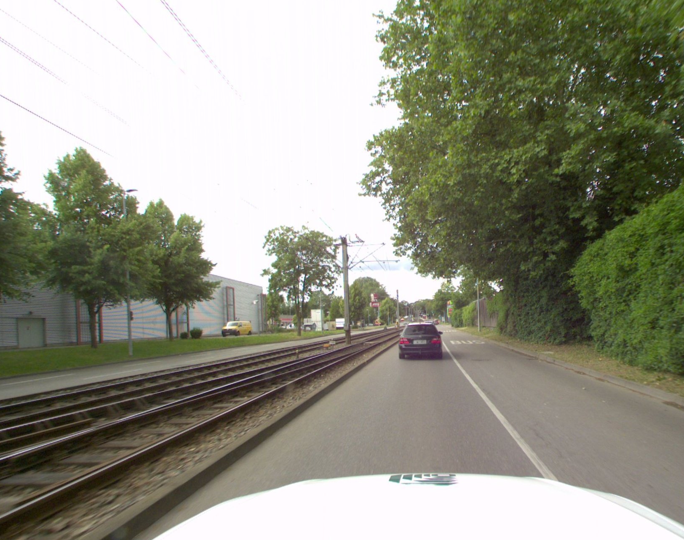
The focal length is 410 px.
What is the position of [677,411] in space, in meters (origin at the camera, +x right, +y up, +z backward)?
(5.34, -2.19, -5.45)

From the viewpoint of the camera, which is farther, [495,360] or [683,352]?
[495,360]

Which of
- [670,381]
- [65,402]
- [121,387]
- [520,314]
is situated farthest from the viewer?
[520,314]

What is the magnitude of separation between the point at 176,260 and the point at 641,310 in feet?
119

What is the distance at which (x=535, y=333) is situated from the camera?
62.2 ft

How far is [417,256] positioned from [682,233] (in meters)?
13.6

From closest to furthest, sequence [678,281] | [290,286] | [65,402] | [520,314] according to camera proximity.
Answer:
1. [678,281]
2. [65,402]
3. [520,314]
4. [290,286]

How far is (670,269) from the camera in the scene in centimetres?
775

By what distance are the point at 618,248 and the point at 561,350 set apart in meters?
7.13

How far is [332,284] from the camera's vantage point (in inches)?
2183

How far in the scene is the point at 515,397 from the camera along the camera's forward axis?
729cm

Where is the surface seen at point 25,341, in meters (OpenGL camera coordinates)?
(-22.92, -5.57, -34.95)

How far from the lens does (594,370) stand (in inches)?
372

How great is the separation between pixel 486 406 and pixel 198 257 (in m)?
40.0

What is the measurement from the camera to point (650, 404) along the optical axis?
6025 mm

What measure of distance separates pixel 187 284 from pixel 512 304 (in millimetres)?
28005

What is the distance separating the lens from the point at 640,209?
9.51m

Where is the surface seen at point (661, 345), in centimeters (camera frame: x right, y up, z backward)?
(650, -146, -716)

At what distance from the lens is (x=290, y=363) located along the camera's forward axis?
15716mm

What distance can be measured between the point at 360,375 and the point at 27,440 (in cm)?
727

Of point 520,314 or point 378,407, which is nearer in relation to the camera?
point 378,407

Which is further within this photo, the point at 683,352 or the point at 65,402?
the point at 65,402

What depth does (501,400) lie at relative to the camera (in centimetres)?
704
